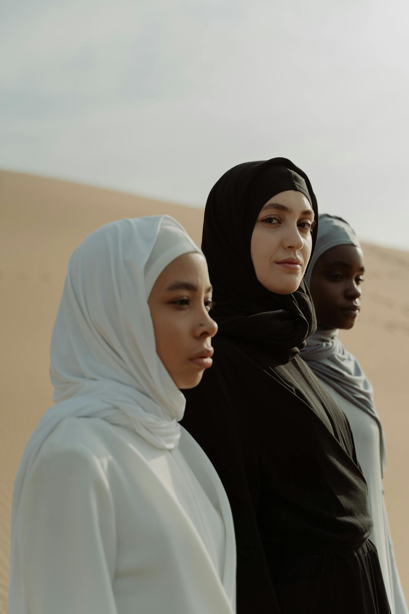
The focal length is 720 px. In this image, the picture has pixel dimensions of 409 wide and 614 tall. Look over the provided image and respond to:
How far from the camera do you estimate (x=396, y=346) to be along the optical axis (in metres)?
22.6

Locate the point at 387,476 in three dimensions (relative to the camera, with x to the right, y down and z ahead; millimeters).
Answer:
(3147, 2922, 12305)

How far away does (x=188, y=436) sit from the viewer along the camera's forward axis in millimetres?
2221

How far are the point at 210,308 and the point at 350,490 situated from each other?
100 cm

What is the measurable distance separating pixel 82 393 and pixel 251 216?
3.85 ft

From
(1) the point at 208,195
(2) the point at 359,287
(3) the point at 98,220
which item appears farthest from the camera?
(3) the point at 98,220

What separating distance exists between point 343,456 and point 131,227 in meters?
1.27

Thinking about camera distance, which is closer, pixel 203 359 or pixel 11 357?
pixel 203 359

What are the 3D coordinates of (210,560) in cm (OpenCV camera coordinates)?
(2, 66, 187)

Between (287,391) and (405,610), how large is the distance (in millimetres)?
1156

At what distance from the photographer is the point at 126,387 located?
6.31 ft

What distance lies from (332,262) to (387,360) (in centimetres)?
1819

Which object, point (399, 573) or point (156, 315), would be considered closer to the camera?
point (156, 315)

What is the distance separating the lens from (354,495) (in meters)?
2.67

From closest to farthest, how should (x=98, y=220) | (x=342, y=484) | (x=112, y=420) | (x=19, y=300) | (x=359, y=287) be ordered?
1. (x=112, y=420)
2. (x=342, y=484)
3. (x=359, y=287)
4. (x=19, y=300)
5. (x=98, y=220)

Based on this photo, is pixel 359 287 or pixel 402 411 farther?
pixel 402 411

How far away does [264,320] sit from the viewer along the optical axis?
2.68 metres

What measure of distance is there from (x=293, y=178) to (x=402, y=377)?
59.0 feet

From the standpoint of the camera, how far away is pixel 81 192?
118ft

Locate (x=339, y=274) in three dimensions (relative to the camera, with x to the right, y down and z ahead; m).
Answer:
(0.71, -0.17, 3.78)

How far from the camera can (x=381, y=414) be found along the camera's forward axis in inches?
643

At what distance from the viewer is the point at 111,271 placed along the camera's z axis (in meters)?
1.92

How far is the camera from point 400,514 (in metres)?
11.0
